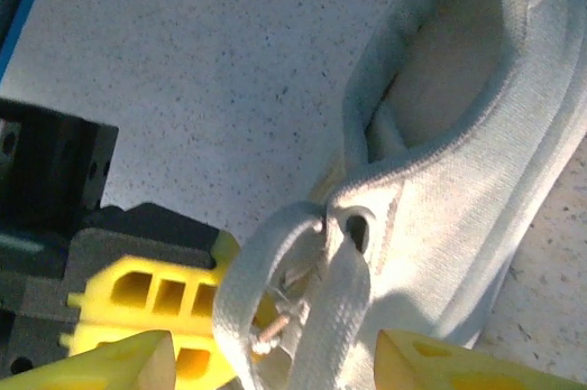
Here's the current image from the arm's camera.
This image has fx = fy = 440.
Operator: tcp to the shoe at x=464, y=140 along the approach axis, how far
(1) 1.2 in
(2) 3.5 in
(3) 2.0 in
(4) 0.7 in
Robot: 3
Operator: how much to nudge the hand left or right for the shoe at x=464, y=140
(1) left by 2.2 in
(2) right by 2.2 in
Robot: 2
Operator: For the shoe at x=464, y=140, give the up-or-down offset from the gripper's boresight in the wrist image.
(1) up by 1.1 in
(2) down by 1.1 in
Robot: 1
